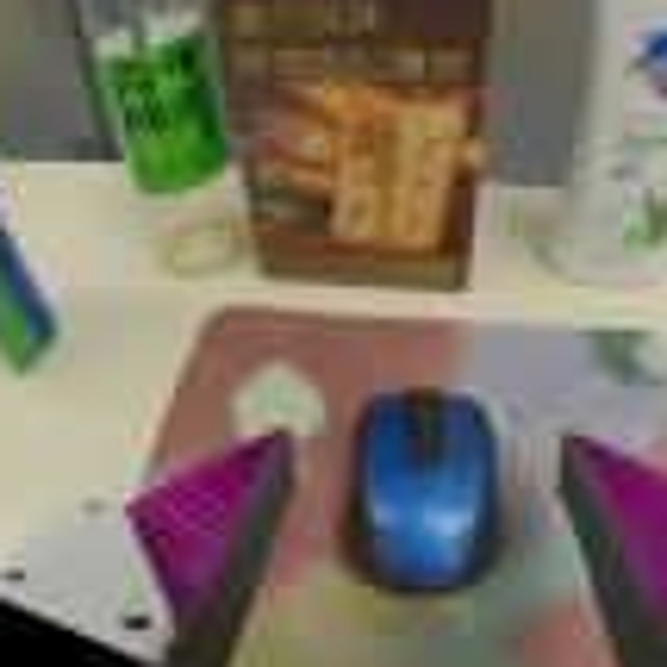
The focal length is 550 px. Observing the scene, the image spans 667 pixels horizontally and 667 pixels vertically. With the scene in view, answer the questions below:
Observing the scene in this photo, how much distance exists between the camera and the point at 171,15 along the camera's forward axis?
0.703 feet

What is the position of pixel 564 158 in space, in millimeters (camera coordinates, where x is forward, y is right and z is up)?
(439, 205, 153)

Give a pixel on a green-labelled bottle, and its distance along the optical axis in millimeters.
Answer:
(152, 90), 232 millimeters

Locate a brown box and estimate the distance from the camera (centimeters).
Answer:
(370, 121), 22.3 centimeters

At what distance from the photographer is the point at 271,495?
0.14 m

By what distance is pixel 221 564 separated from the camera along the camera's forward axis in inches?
4.11

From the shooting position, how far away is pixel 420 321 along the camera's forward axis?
28.2cm

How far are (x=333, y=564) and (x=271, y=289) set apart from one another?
0.531 ft

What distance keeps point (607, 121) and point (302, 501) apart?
0.714 ft

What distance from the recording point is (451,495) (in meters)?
0.18

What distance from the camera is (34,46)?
0.47 m

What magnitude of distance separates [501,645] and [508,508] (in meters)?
0.06

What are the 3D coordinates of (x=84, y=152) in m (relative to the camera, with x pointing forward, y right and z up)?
(0.466, -0.247, 0.159)

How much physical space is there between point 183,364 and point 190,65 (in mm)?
150

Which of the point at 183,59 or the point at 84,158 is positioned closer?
the point at 183,59

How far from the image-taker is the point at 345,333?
28.3 centimetres

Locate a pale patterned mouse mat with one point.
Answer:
(414, 383)

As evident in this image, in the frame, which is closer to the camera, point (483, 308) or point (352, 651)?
point (352, 651)

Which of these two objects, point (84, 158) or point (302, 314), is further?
point (84, 158)

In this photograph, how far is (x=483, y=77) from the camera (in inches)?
7.75
